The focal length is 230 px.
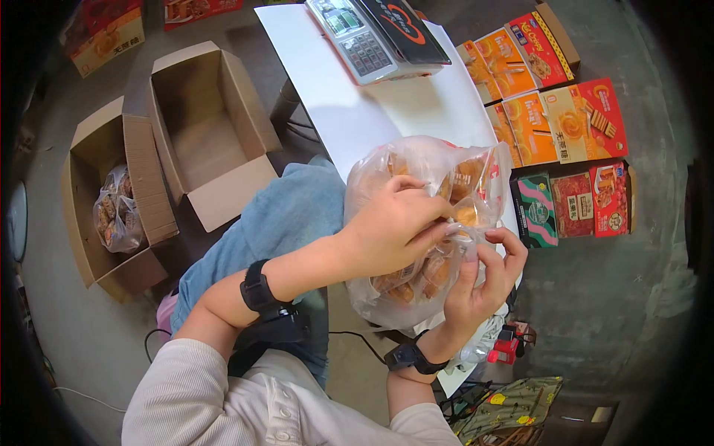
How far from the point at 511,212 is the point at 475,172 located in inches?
38.11

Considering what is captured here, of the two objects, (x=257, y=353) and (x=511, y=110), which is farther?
(x=511, y=110)

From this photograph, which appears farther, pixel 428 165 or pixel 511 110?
pixel 511 110

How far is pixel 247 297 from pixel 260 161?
446 millimetres

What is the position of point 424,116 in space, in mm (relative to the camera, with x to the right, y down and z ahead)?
(201, -294, 599)

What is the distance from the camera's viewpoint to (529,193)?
1082 millimetres

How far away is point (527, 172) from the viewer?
1037 mm

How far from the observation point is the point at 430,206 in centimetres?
18.8

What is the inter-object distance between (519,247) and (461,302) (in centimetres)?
7.7

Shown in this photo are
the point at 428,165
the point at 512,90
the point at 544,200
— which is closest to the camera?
the point at 428,165

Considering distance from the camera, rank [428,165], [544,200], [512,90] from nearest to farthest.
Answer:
1. [428,165]
2. [512,90]
3. [544,200]

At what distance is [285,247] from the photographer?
285mm

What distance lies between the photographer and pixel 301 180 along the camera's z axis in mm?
302

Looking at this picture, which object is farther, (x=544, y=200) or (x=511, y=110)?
(x=544, y=200)

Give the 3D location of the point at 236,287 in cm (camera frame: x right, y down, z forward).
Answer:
(-12.8, 7.5, 21.4)

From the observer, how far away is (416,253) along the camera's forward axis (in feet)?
0.654

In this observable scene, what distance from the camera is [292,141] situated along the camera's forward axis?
2.665 feet

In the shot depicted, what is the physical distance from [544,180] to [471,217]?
118.0 centimetres

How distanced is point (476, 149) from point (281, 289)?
1.049ft

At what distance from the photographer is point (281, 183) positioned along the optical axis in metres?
0.293

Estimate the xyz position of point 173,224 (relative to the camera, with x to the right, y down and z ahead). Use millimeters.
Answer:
(-499, 20, 481)

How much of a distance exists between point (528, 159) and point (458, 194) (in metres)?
1.096

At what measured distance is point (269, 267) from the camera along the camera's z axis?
224 mm
